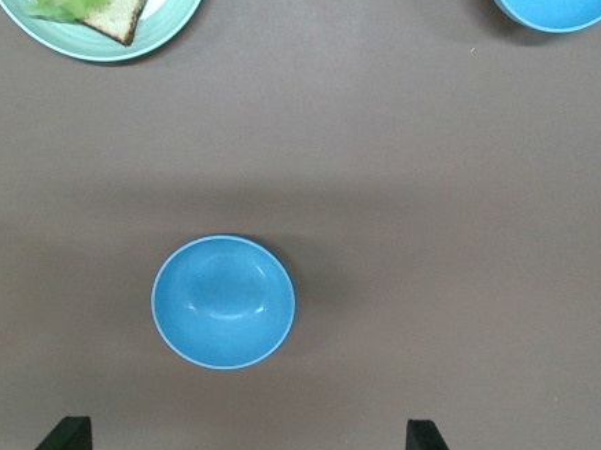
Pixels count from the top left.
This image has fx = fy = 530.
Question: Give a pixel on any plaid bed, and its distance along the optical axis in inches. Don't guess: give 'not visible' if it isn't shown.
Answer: not visible

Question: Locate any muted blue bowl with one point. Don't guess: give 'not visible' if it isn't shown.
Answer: (x=222, y=301)

